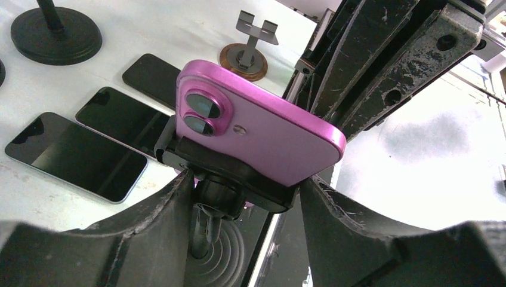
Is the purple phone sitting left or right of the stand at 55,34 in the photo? Right
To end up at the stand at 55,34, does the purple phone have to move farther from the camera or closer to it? Farther
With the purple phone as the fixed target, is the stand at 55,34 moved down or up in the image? Down
